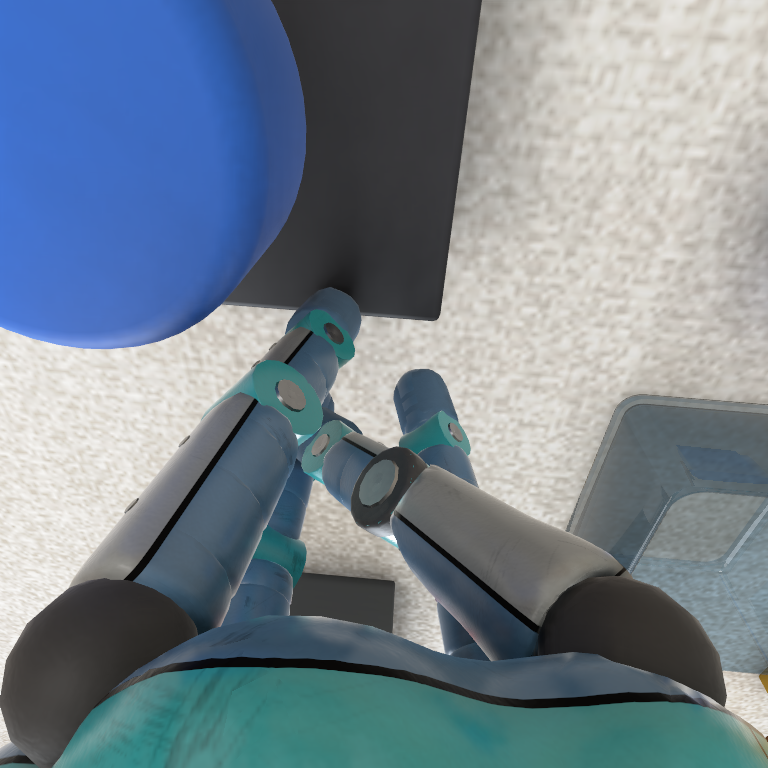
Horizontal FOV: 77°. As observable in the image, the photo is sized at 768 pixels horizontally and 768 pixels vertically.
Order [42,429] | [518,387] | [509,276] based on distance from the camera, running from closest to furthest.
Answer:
[509,276] < [518,387] < [42,429]

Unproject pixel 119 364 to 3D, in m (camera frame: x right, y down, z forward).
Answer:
(-0.126, -0.009, 0.229)

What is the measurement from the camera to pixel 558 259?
0.187 m

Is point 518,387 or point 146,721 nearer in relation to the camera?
point 146,721

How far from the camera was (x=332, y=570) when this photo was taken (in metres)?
0.309

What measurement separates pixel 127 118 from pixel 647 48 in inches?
6.58

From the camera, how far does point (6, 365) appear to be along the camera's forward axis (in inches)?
9.21

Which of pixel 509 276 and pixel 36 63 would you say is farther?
pixel 509 276

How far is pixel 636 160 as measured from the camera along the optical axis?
166 mm

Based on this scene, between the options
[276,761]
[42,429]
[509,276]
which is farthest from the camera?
[42,429]

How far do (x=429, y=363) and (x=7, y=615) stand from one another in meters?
0.392

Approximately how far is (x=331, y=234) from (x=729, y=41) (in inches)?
5.45

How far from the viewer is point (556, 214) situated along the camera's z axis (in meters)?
0.178

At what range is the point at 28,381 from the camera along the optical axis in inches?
9.39

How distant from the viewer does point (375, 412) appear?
23.5 centimetres

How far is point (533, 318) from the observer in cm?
20.2

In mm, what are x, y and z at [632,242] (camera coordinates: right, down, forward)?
(93, -53, 181)

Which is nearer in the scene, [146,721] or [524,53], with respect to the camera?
[146,721]

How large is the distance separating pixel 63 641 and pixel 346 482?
0.053 m

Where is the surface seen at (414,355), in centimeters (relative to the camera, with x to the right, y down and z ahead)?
(1.4, -1.3, 21.5)

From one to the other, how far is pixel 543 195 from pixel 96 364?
21.1cm

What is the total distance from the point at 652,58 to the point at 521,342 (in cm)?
10.4

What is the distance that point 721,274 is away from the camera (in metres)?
0.186
